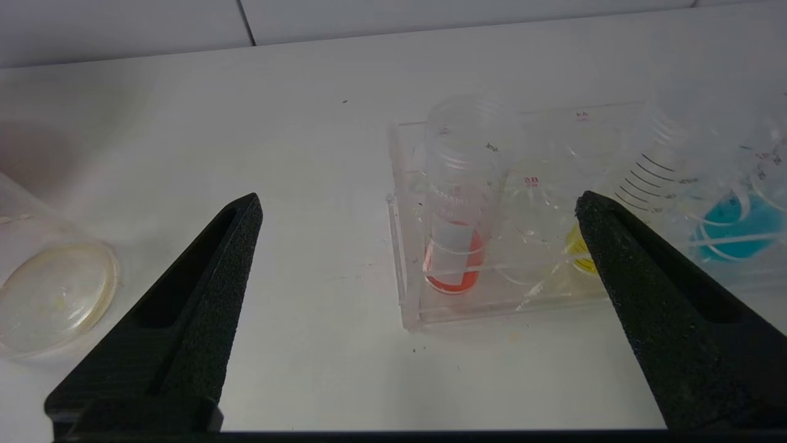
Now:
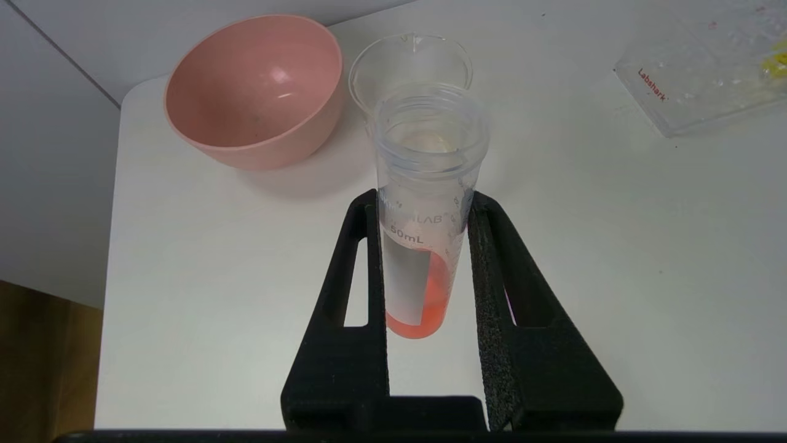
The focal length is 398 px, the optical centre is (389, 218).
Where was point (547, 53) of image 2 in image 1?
[324, 158]
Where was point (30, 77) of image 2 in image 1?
out of view
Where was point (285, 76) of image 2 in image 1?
out of view
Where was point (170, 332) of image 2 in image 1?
out of view
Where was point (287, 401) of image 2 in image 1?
on the gripper
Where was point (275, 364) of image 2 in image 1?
out of view
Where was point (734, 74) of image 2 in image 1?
[541, 247]
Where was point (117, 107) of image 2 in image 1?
out of view
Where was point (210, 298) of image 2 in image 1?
out of view
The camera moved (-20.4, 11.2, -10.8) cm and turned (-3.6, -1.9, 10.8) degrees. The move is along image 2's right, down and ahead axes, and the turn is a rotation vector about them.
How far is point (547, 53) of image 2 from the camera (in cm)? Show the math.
Match in image 1: (324, 158)
Lens distortion: small
Without the rotation = (324, 158) rotated by (3.6, 1.9, -10.8) degrees = (324, 145)
Parallax in x = 324 - 547 = -223 px
Pixels from centre = 324 - 389 = -65 px
Depth = (focal length × move right - pixels from centre × move ahead) / parallax = (398 × (-20.4) - (-65) × (-10.8)) / (-223) = (-8119.2 - 702) / (-223) = -8821.2 / (-223) = 39.6 cm
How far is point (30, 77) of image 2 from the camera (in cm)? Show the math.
Match in image 1: out of view, so can't triangulate
Depth by eye ≈ 39.8 cm
